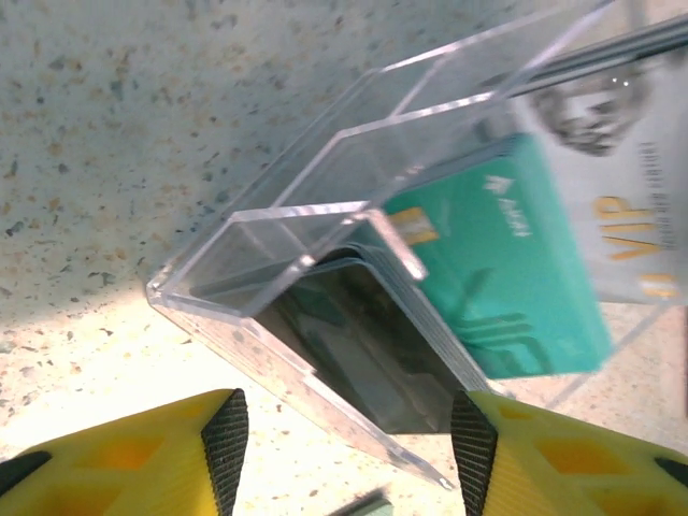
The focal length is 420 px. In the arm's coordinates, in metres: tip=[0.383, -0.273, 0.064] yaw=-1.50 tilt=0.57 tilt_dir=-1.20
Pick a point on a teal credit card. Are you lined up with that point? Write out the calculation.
Teal credit card: at (507, 284)
Spot straight below the gripper: (267, 321)
Gap right in the image ≈ 0.045 m
Gap up in the image ≈ 0.022 m
Image right, in the arm's axes = (cos(yaw), sin(yaw)) = (cos(-1.50), sin(-1.50)) = (0.071, -0.997)
Image up, in the arm's axes = (-sin(yaw), cos(yaw)) = (0.997, 0.071)
Move = gap right · image right + gap up · image up = 0.045 · (0.071, -0.997) + 0.022 · (0.997, 0.071) = (0.025, -0.043) m
Target = tip + move = (0.383, -0.273) + (0.025, -0.043) = (0.408, -0.316) m
Length of the move = √(0.025² + (-0.043)²) = 0.050 m
Lined up (within 0.02 m)? 0.050 ≥ 0.02, so no
